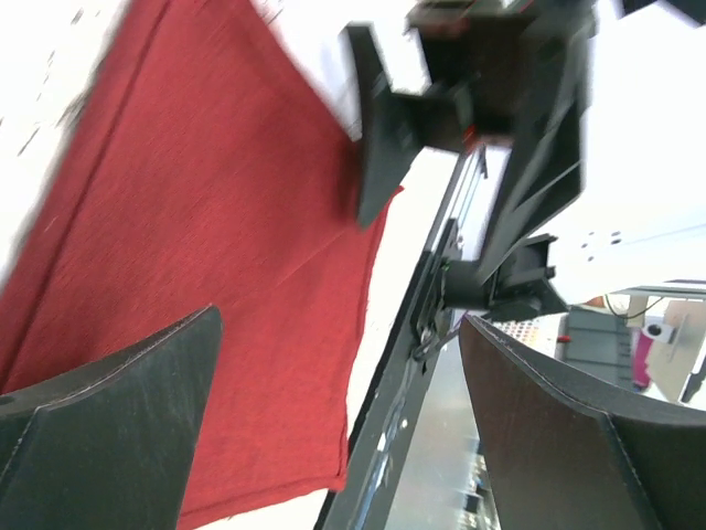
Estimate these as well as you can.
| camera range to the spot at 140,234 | 173 mm |
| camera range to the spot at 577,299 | 445 mm |
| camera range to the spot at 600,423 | 64 mm |
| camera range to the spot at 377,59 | 248 mm |
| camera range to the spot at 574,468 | 72 mm |
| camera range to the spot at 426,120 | 282 mm |
